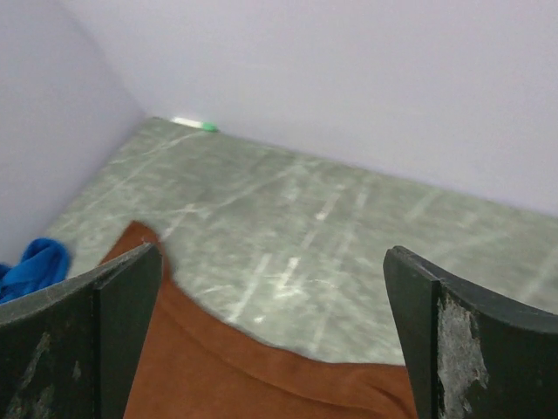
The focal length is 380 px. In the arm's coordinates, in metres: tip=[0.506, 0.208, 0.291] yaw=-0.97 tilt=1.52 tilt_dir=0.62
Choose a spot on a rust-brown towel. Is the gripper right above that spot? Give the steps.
Rust-brown towel: pixel (211, 374)
Going straight down, the gripper lands at: (381, 394)
Offset right in the picture ~ -0.188 m
Offset up in the picture ~ 0.033 m
Picture right, in the arm's axes = (cos(yaw), sin(yaw)) = (cos(-0.97), sin(-0.97)) = (0.565, -0.825)
Picture up, in the arm's axes = (-sin(yaw), cos(yaw)) = (0.825, 0.565)
Move = offset right * picture right + offset up * picture up = -0.188 * (0.565, -0.825) + 0.033 * (0.825, 0.565) = (-0.079, 0.174) m
Goal = tip + move = (0.506, 0.208) + (-0.079, 0.174) = (0.427, 0.382) m
Distance to move = sqrt((-0.079)**2 + 0.174**2) = 0.191 m
Lined up (within 0.02 m)? 0.191 >= 0.02, so no
